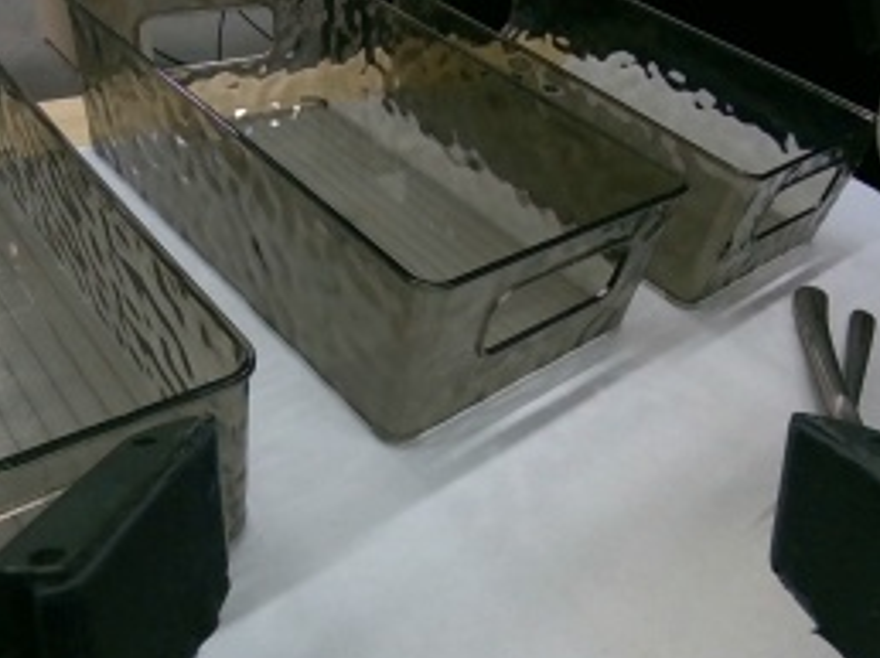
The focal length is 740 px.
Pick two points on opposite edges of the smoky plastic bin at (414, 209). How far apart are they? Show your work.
Real size ≈ 27.8 cm
Opposite edges: (72, 37), (587, 339)
Apparent size = √((587 - 72)² + (339 - 37)²) = 597 px
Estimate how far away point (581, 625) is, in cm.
24.1
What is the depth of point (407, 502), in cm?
26.4
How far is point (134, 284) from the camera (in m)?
0.244
